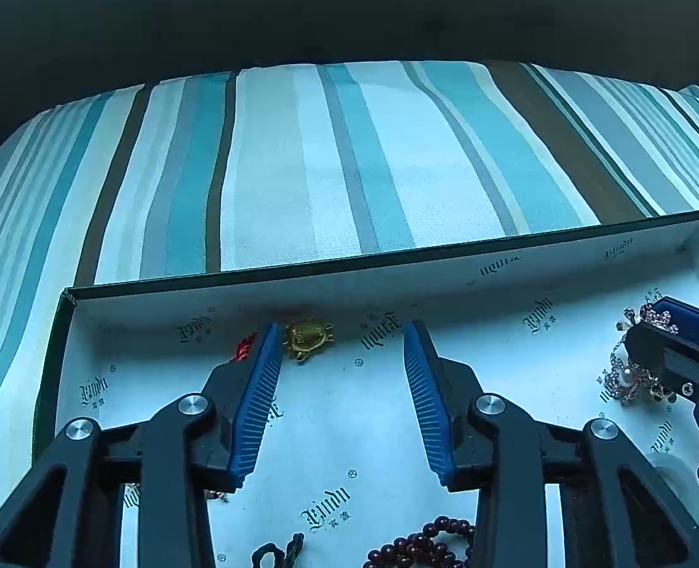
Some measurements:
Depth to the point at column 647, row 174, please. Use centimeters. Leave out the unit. 23.5
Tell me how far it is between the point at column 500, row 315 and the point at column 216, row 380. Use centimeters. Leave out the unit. 12.0
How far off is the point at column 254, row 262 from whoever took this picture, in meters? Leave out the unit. 0.176
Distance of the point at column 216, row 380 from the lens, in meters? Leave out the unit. 0.091
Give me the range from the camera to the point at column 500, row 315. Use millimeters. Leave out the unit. 159
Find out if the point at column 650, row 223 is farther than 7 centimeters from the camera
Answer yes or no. yes
